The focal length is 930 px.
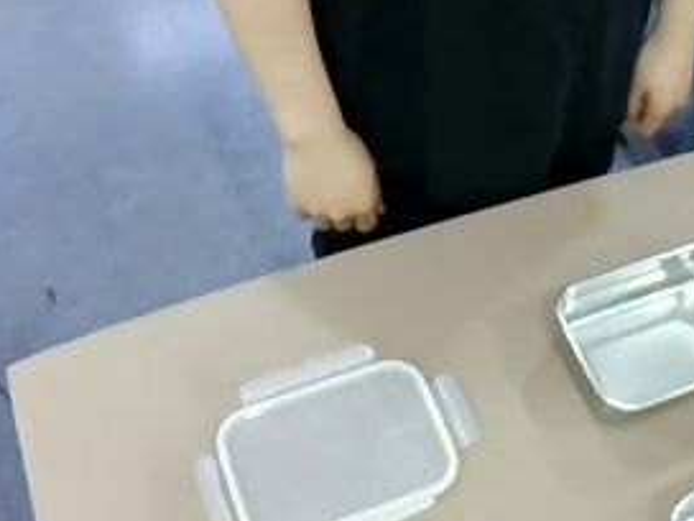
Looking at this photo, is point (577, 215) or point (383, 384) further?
point (577, 215)

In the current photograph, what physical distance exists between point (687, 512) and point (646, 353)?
16.7 cm

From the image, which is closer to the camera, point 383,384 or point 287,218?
point 383,384

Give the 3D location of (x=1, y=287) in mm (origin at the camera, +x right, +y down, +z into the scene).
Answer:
(-766, 43, 1958)

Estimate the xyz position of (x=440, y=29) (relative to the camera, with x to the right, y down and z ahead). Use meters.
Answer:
(0.074, -0.195, 0.764)

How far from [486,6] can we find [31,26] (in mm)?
1956

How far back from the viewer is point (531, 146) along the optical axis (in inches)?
34.52

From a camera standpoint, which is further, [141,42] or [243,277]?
[141,42]

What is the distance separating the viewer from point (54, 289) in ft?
6.383

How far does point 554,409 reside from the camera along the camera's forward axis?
78.0 centimetres

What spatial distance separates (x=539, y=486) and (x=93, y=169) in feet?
5.289

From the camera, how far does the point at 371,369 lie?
0.801 meters

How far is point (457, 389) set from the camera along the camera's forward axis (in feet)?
2.601

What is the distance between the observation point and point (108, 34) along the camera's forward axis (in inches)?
92.52

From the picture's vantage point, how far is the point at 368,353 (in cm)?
80.9

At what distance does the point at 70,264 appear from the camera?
77.82 inches

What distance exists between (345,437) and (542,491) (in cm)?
17.1

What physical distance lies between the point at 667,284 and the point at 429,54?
1.001ft

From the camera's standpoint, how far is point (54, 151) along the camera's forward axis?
7.044 ft

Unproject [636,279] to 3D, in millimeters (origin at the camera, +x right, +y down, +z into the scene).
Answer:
(259, 15, 806)

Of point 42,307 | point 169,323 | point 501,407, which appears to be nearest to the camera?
point 501,407

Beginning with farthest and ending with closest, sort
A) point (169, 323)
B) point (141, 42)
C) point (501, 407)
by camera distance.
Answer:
point (141, 42) → point (169, 323) → point (501, 407)

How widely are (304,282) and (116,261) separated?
1204 millimetres
